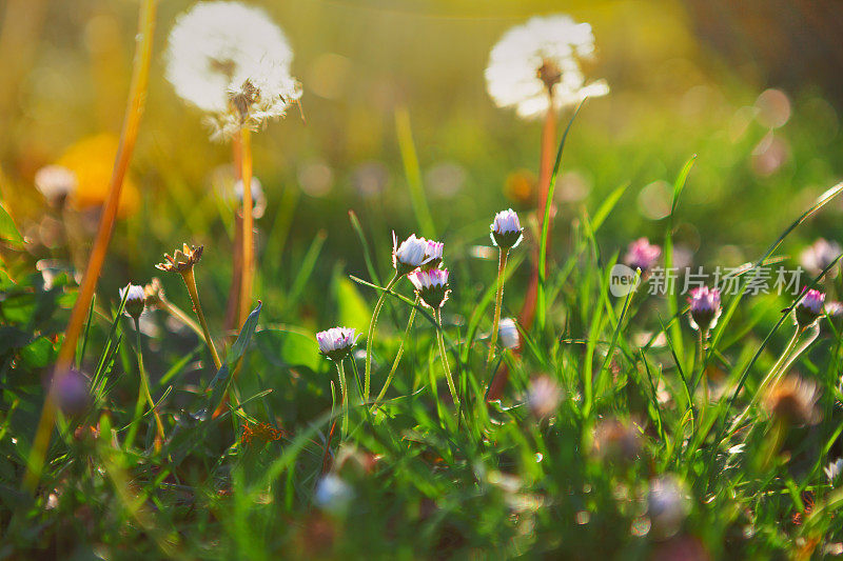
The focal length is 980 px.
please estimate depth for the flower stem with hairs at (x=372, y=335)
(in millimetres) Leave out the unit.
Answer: 281
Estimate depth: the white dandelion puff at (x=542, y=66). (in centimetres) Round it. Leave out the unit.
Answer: 35
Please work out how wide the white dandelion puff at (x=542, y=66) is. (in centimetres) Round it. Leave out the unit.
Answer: 4
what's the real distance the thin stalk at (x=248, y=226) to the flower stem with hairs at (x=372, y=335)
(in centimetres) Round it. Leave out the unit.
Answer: 6
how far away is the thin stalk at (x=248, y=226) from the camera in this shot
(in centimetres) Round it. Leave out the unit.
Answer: 31
